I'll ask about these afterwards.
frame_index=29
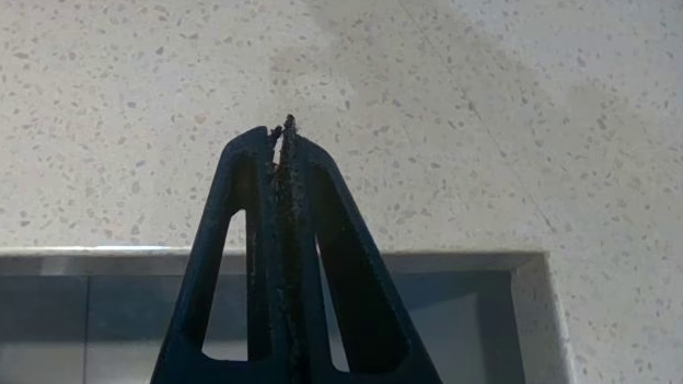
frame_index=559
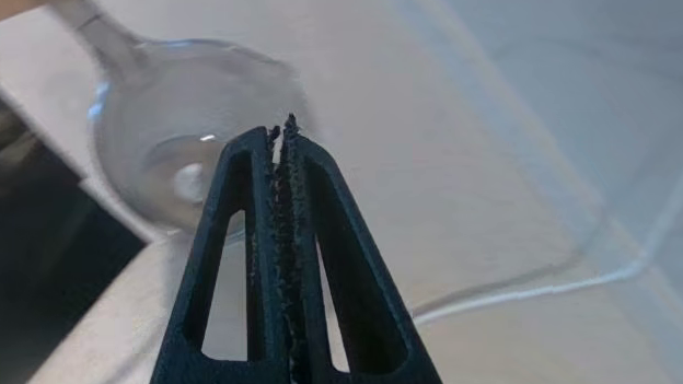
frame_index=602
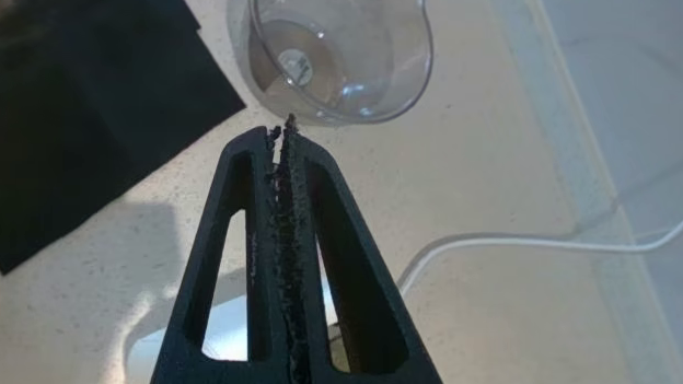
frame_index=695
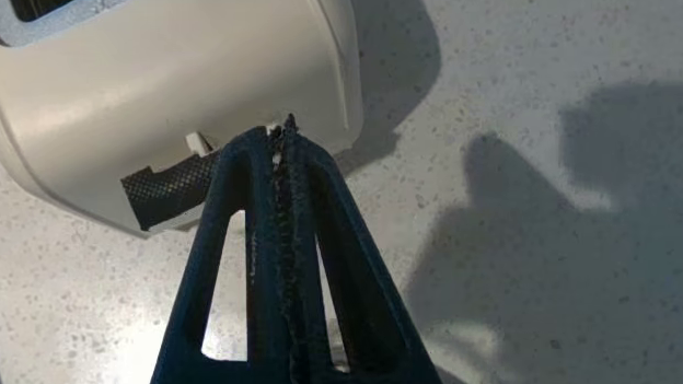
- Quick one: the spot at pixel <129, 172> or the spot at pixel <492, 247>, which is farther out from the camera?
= spot at pixel <492, 247>
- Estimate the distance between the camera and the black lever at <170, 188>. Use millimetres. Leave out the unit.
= 220
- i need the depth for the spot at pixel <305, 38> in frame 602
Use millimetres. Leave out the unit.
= 629
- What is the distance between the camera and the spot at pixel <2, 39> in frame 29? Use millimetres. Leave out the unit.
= 297
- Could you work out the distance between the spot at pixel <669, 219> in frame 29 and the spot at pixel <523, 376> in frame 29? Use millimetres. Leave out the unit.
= 90
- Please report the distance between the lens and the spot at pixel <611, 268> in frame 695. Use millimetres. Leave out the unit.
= 357
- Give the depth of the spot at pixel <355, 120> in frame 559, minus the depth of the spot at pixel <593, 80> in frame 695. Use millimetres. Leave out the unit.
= 299
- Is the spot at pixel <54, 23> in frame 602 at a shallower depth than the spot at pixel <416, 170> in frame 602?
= yes
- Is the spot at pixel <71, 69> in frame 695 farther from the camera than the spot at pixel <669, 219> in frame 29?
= no
